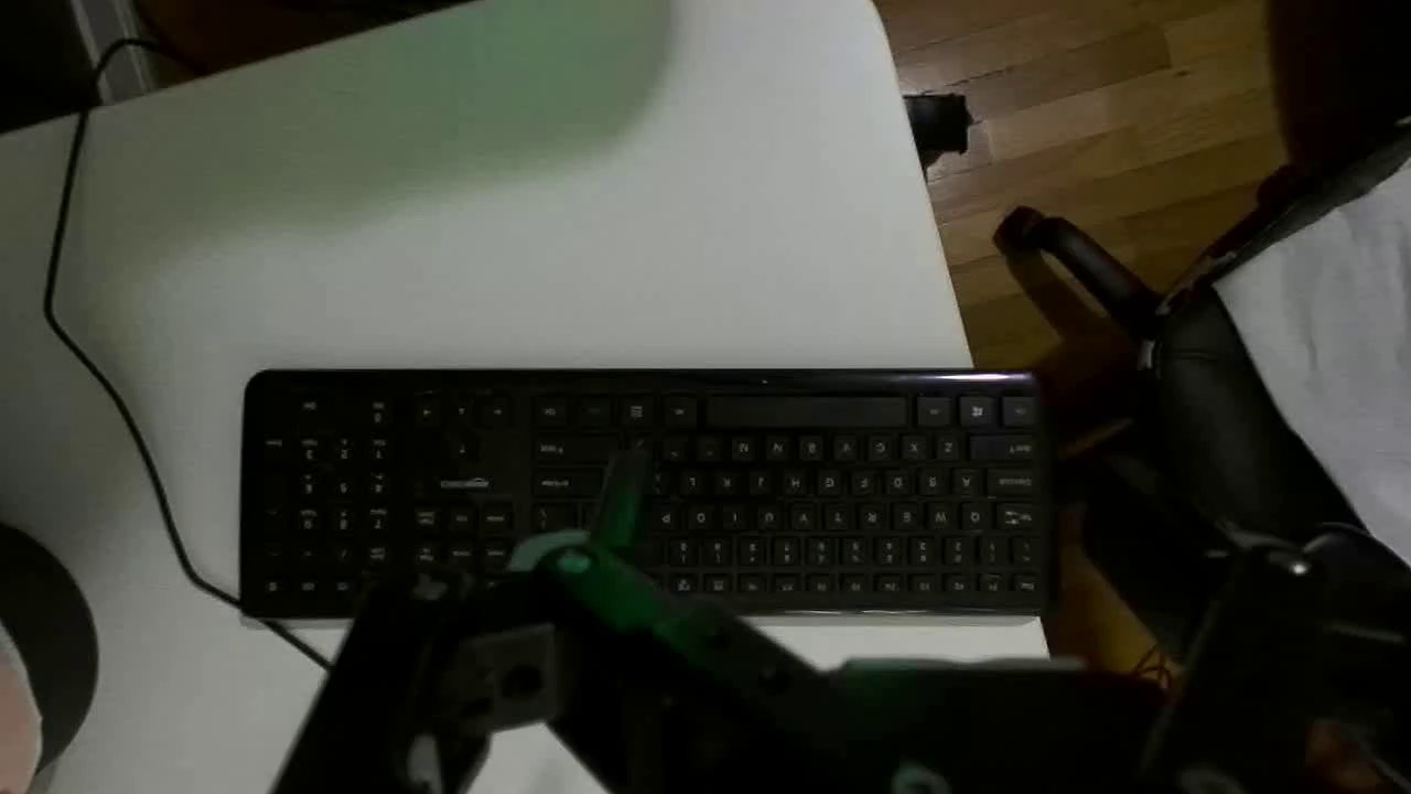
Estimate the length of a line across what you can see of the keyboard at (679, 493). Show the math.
Real size ≈ 44.8 cm
Opposite edges: (240, 494), (1048, 493)
Size in pixels = √((1048 − 240)² + (494 − 493)²) = 808 px
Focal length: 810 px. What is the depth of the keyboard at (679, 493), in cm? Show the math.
Depth = focal length × real size / size in pixels = 810 × 44.8 / 808 = 44.9 cm
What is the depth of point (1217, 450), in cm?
77.5
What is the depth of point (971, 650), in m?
0.47
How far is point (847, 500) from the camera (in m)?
0.45
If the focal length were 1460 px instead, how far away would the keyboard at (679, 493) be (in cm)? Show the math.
Depth = focal length × real size / size in pixels = 1460 × 44.8 / 808 = 81.0 cm
